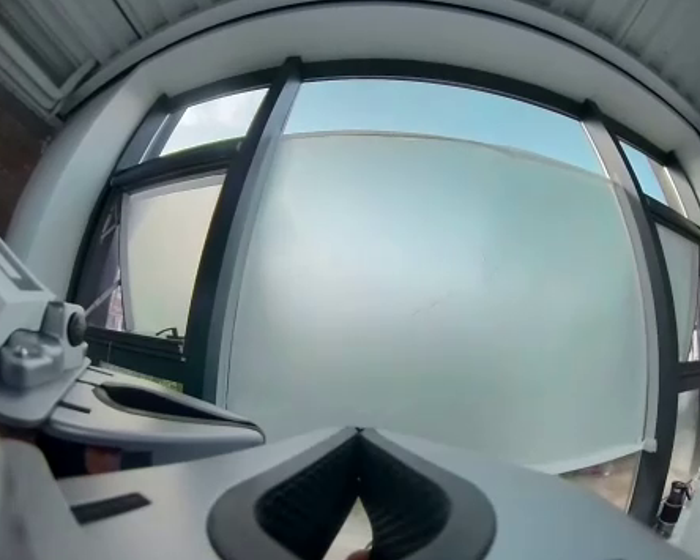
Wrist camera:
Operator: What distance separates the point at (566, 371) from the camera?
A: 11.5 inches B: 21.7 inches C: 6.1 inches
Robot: B
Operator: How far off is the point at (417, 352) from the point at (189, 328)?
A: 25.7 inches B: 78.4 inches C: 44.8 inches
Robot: A
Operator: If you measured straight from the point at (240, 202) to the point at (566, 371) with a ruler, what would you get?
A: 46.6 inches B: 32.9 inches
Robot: A
